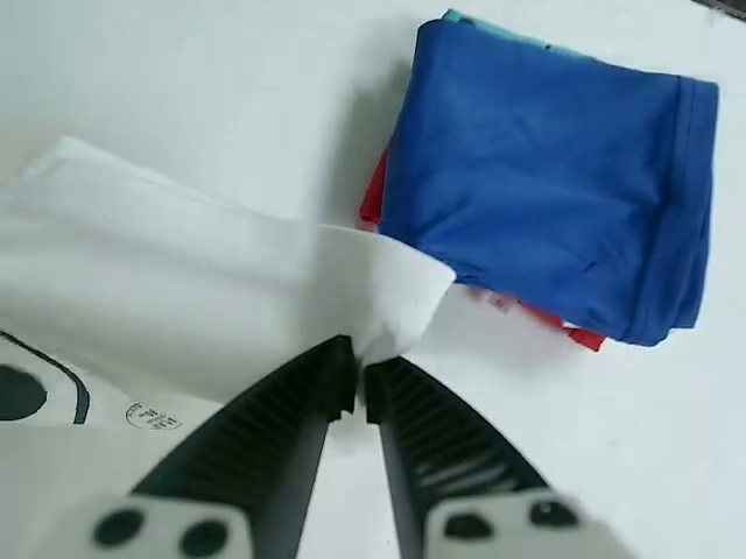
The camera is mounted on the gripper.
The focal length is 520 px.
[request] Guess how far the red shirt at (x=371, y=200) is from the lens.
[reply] Close to 28.8cm.
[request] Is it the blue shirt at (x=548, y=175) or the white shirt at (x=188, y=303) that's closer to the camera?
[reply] The white shirt is closer to the camera.
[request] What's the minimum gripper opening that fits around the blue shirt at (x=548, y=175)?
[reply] My estimate is 16.5cm.
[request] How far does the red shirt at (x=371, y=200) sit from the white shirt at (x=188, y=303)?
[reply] Around 14.1cm, point to point.
